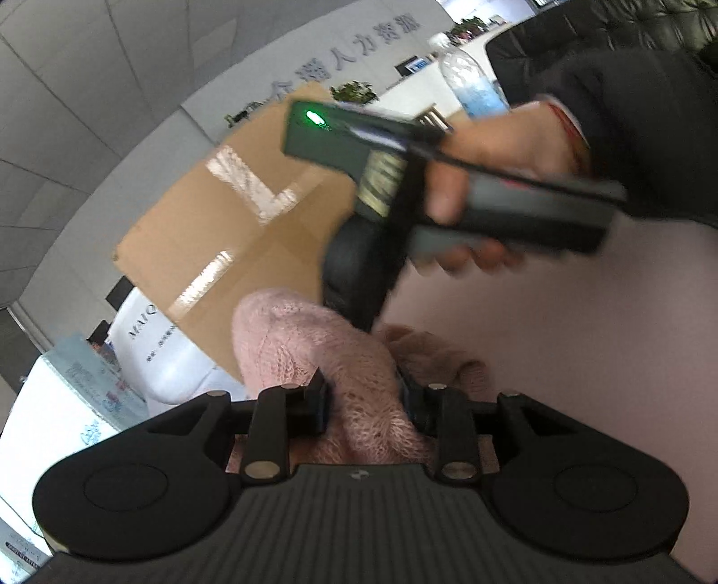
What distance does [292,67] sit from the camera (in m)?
3.481

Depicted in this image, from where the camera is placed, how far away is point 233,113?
334.5cm

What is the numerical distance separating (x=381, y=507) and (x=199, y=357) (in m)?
0.667

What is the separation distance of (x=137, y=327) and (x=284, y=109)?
1.808 ft

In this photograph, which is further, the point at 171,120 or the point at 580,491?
the point at 171,120

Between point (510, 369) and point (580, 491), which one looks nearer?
point (580, 491)

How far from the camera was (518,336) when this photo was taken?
21.2 cm

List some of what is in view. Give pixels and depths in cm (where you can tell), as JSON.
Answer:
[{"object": "pink knit garment", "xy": [314, 355]}, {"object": "brown cardboard box", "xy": [234, 229], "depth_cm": 44.1}, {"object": "green light", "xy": [314, 118]}, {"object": "clear water bottle", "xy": [471, 77]}, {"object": "dark sleeve", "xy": [637, 112]}, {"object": "pale pink tabletop", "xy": [561, 351], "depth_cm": 17.7}]

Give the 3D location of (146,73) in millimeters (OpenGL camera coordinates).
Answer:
(-1918, 1932, -2072)

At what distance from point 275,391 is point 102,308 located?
163.87 inches

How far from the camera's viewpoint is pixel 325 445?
10.2cm

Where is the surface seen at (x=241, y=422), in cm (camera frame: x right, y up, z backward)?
(-3.5, -3.9, -8.8)

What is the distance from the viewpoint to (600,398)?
5.38 inches

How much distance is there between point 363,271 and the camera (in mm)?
169

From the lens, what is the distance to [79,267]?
9.429 ft

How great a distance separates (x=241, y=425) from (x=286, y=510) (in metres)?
0.045

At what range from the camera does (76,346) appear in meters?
0.416

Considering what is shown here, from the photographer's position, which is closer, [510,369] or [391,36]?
[510,369]
